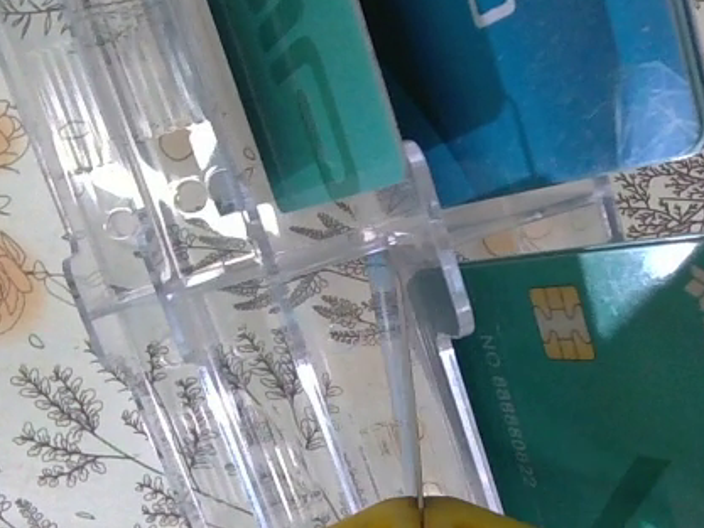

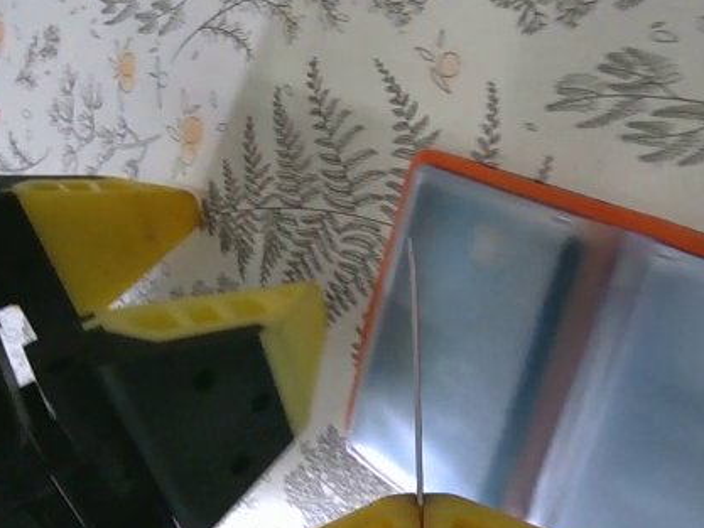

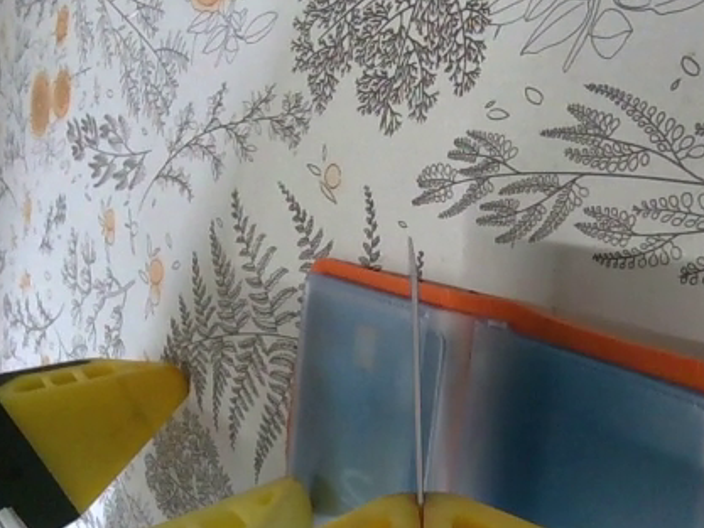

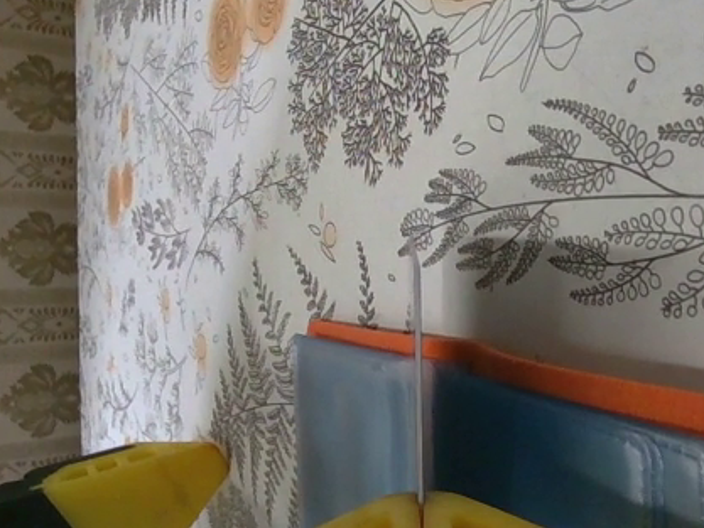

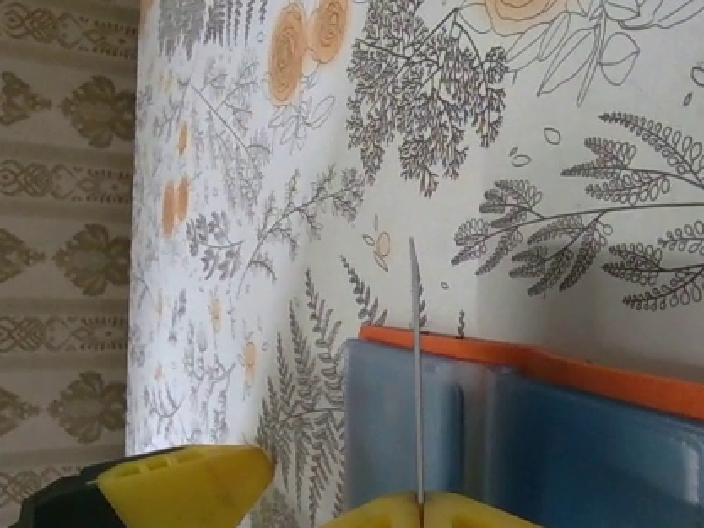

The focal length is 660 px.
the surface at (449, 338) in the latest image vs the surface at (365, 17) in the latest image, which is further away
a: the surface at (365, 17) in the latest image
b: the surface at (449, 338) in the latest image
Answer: a
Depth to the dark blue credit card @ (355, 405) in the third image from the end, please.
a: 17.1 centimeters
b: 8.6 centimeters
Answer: a
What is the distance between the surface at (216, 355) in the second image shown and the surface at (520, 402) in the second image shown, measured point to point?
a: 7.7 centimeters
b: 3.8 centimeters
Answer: a
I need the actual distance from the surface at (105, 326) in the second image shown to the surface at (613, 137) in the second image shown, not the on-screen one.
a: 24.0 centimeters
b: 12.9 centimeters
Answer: b
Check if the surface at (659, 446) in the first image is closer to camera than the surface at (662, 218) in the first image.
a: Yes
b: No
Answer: a
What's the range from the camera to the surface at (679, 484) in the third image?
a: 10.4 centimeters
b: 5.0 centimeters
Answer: a
